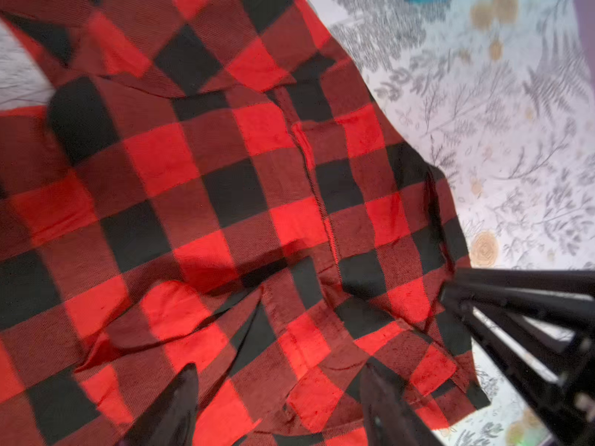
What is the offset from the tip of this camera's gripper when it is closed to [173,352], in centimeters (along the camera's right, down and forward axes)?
(-7.8, 2.8, 6.9)

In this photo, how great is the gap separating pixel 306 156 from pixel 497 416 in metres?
0.346

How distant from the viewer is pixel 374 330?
0.697ft

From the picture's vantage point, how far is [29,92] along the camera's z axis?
0.162m

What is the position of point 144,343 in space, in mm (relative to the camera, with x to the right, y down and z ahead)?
(-108, 79, 165)

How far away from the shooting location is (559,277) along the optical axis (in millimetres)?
120

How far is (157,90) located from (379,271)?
22.4cm

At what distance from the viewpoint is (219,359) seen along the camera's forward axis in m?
0.167

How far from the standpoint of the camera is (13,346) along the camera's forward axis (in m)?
0.155

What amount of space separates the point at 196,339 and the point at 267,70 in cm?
20.4

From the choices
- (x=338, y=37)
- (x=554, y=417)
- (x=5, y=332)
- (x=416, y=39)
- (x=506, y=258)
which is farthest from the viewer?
(x=506, y=258)

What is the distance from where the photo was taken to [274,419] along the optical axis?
0.208m

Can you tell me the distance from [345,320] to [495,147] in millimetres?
249

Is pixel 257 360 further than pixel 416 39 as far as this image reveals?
No

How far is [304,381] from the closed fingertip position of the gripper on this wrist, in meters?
0.150

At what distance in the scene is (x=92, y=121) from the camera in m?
0.163

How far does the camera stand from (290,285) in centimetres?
19.0

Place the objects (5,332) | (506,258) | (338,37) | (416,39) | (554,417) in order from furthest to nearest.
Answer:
(506,258), (416,39), (338,37), (5,332), (554,417)

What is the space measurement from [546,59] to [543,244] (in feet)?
0.663

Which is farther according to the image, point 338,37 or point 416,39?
point 416,39

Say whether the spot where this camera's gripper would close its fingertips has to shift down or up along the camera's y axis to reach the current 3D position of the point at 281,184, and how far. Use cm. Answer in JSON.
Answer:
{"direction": "up", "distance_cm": 8.2}

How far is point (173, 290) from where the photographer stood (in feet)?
0.552

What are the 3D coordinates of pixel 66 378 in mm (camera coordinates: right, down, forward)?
(-166, 104, 164)

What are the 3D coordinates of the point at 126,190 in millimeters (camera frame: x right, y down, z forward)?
(-125, -22, 175)

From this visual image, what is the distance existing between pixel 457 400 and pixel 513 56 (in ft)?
1.133

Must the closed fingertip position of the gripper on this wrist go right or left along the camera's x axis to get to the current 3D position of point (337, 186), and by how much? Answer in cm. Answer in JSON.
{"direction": "right", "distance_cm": 4.0}

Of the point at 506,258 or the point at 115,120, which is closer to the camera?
the point at 115,120
